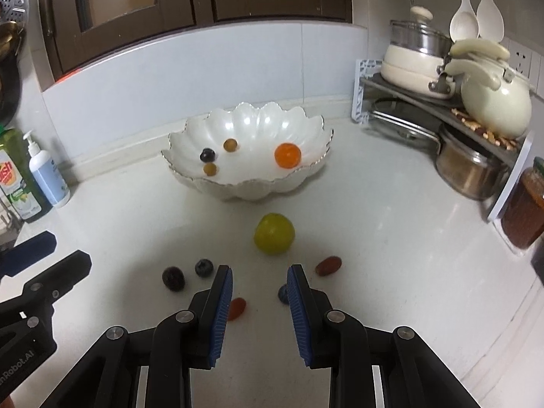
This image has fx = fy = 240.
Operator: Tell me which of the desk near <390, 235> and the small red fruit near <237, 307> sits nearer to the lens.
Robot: From the camera's viewpoint, the closer of the desk near <390, 235> and the small red fruit near <237, 307> is the small red fruit.
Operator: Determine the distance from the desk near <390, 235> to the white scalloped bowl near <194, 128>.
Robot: The direct distance between the desk near <390, 235> and the white scalloped bowl near <194, 128> works out to 40.2 cm.
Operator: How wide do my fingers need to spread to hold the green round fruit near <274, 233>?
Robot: In reality, the green round fruit near <274, 233> is 4.5 cm wide.
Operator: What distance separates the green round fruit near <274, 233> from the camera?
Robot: The distance between the camera and the green round fruit near <274, 233> comes out to 26.2 cm.
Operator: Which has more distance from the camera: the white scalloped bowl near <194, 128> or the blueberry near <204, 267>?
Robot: Of the blueberry near <204, 267> and the white scalloped bowl near <194, 128>, the more distant from the viewpoint is the white scalloped bowl.
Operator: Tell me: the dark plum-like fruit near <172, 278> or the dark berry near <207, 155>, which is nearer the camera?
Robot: Comparing the dark plum-like fruit near <172, 278> with the dark berry near <207, 155>, the nearer to the camera is the dark plum-like fruit.
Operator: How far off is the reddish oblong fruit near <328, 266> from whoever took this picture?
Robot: From the viewpoint of this photo, the reddish oblong fruit near <328, 266> is 25.2 cm away.
